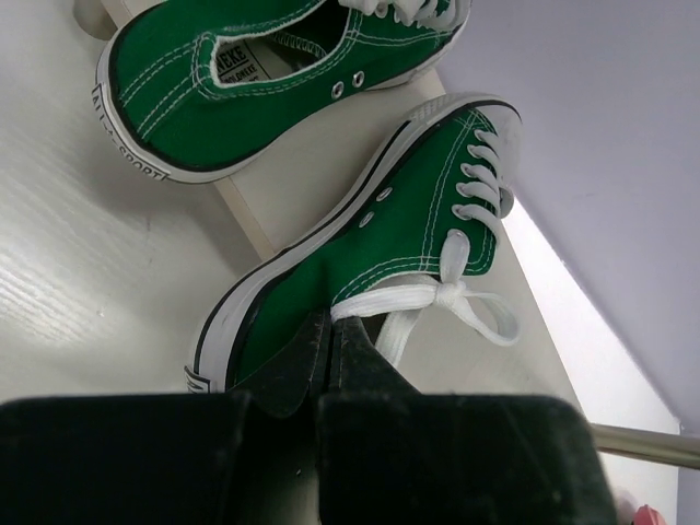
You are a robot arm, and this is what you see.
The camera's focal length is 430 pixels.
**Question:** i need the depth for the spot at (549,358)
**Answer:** Around 37.9 centimeters

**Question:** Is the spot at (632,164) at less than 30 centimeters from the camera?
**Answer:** No

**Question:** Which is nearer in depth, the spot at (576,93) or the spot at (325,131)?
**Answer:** The spot at (325,131)

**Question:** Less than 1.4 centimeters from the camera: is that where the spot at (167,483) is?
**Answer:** No

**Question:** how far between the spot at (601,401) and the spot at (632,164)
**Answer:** Around 33.2 centimeters

